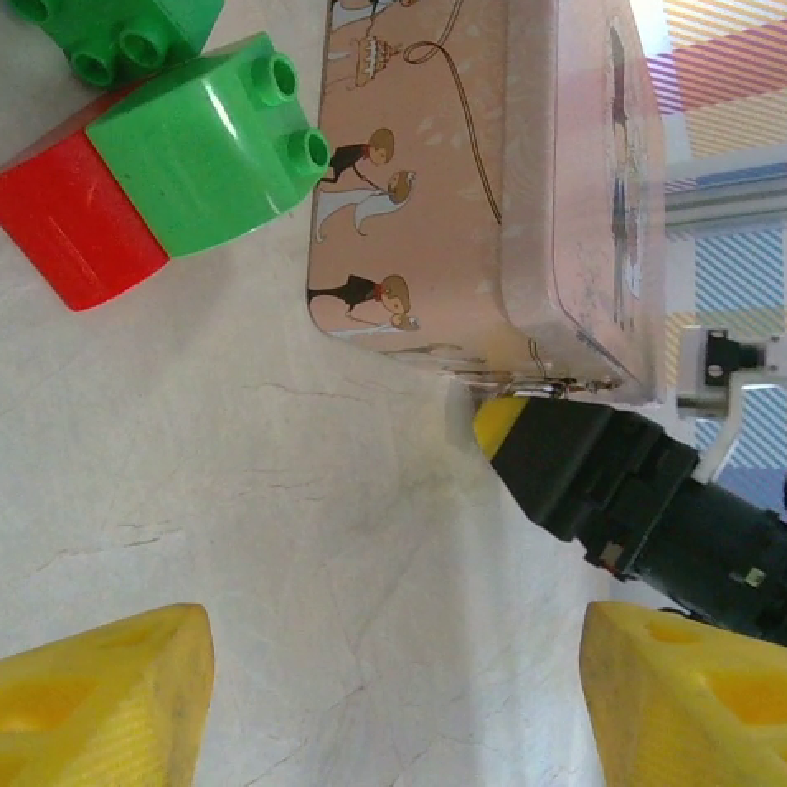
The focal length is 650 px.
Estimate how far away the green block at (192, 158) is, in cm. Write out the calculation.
Physical size ≈ 4.1 cm
Endpoints: (126, 192), (299, 106)
Size in the image = √((299 − 126)² + (192 − 106)²) = 193 px
Distance from the camera = focal length × physical size / size in the image = 650 × 4.1 / 193 = 13.8 cm
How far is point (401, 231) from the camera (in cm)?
20.4
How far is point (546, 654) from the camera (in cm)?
46.5
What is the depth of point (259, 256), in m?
0.201
